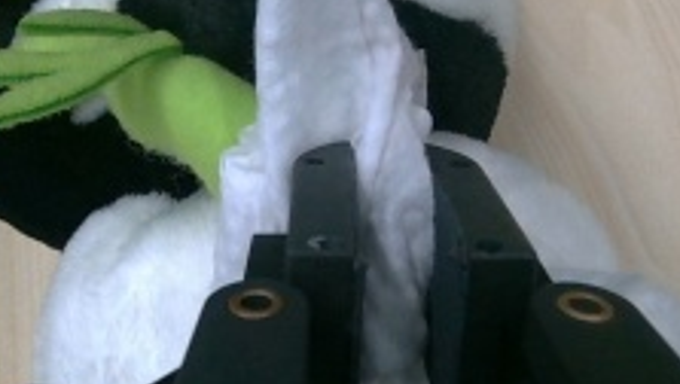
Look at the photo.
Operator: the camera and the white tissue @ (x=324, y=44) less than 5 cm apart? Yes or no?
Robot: no
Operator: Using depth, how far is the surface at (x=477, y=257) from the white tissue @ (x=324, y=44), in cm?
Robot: Estimated: 3.5 cm.
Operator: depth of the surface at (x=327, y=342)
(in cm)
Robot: 7.3 cm, roughly.
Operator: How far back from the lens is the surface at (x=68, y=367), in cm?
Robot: The surface at (x=68, y=367) sits about 11.6 cm away.
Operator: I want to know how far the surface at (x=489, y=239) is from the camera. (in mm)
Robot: Close to 74 mm.
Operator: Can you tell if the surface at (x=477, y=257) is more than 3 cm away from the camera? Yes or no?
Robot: yes
